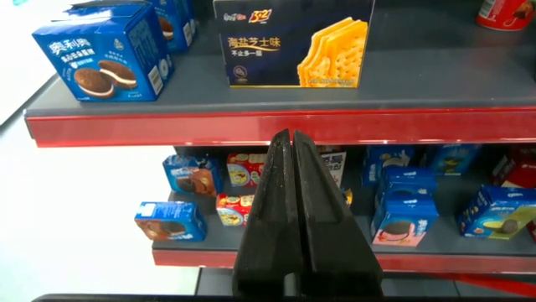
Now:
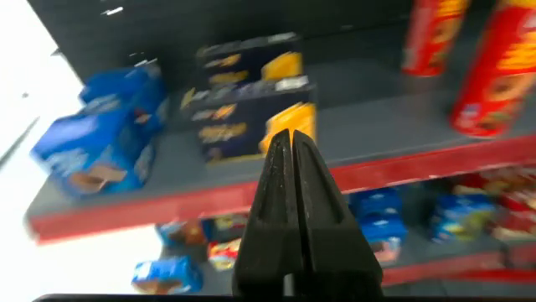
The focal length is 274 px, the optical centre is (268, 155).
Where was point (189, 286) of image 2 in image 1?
[192, 235]
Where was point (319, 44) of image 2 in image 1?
out of view
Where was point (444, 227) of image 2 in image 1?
[479, 220]
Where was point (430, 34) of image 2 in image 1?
out of view
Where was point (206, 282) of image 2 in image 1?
[210, 233]
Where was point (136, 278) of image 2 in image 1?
[139, 214]
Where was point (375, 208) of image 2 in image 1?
[405, 186]
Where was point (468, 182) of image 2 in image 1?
[518, 176]
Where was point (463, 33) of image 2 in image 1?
out of view
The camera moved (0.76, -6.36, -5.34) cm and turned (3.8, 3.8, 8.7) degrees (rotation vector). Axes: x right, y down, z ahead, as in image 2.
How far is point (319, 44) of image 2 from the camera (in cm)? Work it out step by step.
Match in image 1: out of view, so can't triangulate
Depth ≈ 54.8 cm
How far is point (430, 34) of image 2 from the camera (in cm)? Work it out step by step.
Match in image 1: out of view, so can't triangulate
Depth ≈ 44.3 cm
